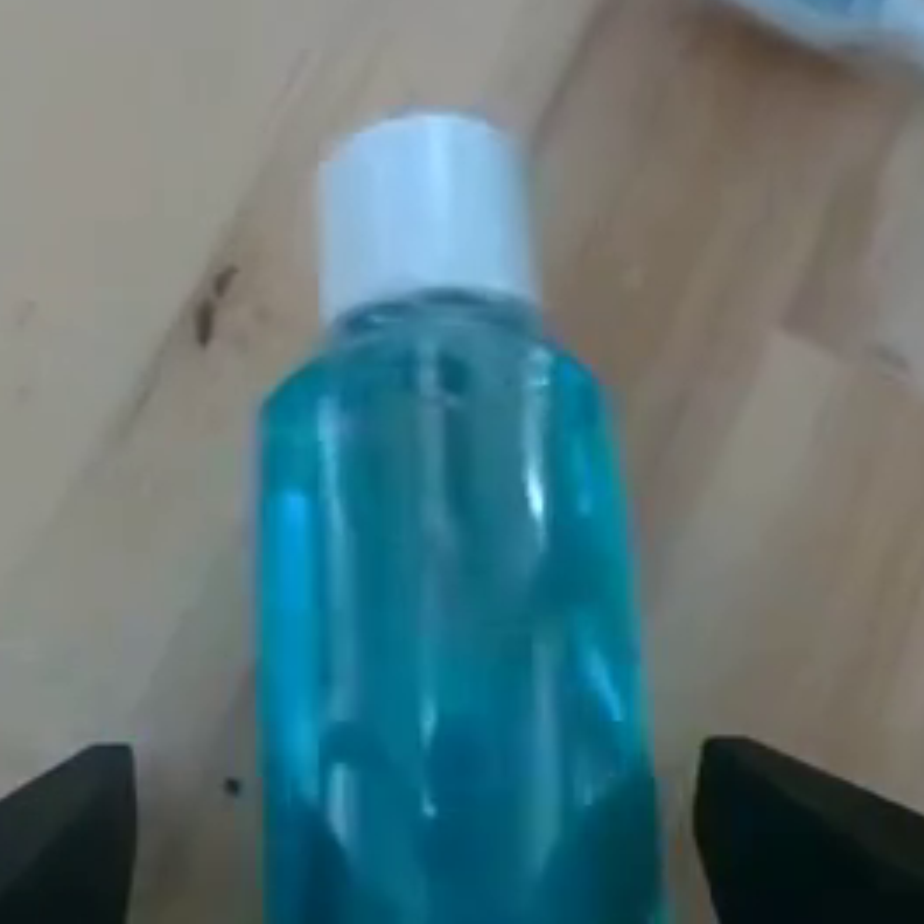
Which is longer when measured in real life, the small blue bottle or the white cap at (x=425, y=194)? The small blue bottle
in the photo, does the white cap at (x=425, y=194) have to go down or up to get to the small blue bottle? Down
